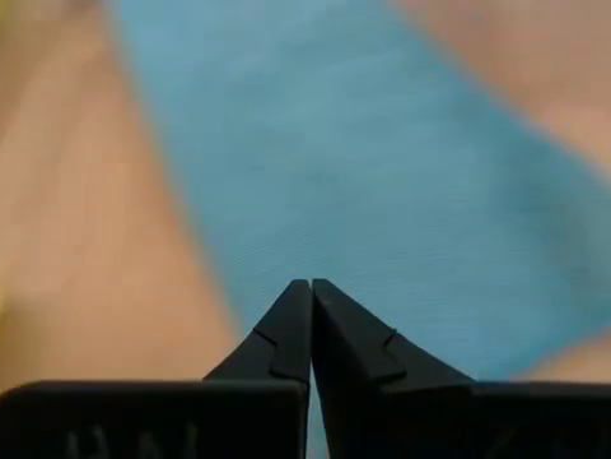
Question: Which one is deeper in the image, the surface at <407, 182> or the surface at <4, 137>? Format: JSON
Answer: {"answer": "surface at <4, 137>"}

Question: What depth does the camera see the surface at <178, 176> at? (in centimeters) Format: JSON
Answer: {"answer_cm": 19.7}

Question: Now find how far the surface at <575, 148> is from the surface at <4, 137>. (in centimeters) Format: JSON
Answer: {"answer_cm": 29.1}

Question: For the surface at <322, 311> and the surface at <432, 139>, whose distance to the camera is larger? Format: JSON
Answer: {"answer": "surface at <432, 139>"}

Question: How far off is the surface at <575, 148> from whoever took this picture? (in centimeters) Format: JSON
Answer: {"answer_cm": 18.7}

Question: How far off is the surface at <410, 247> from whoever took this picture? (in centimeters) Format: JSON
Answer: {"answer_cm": 17.0}

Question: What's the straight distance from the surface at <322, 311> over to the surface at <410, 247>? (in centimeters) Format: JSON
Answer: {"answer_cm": 9.2}

